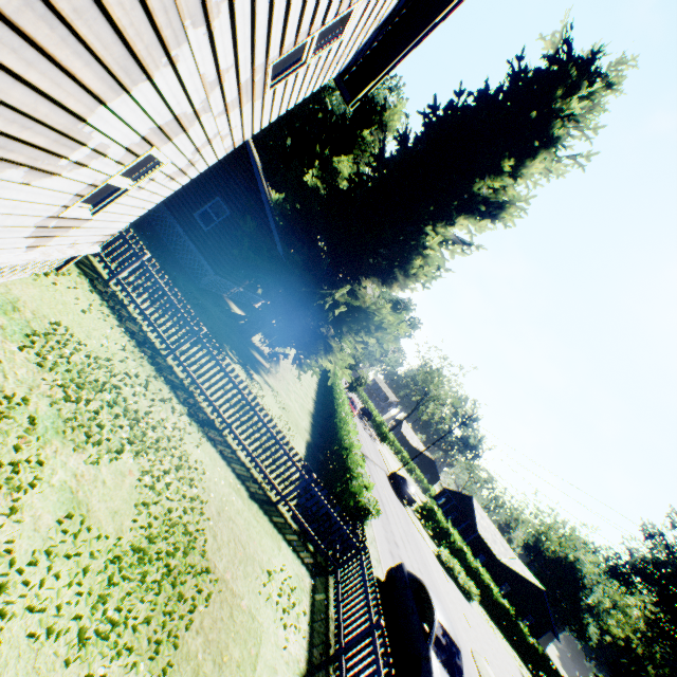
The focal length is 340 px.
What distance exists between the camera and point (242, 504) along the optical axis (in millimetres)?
7797

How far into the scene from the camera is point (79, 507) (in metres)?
4.36

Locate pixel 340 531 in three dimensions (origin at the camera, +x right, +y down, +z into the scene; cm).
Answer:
(4, 539, 945)

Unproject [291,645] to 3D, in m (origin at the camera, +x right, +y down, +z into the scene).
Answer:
(-0.86, 5.60, 6.17)

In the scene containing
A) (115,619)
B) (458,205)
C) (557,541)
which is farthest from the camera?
(557,541)

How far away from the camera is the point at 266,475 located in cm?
930

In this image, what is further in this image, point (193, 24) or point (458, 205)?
point (458, 205)

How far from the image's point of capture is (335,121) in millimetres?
30969

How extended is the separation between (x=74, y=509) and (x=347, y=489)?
8734mm

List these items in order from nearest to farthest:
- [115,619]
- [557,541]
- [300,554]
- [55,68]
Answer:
[55,68]
[115,619]
[300,554]
[557,541]

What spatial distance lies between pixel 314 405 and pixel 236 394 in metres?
16.1

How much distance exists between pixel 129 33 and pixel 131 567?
18.6ft

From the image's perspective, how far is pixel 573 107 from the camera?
16.5 metres

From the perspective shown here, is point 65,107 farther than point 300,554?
No

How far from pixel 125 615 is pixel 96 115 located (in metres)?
5.38

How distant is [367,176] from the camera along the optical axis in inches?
699

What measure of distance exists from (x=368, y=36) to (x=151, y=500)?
9.15m

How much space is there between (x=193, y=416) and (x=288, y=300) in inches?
378

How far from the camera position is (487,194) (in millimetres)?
17031

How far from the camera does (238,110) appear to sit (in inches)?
214

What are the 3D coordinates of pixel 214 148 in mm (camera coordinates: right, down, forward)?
(-2368, -3618, 6449)

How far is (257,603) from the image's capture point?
6.11m
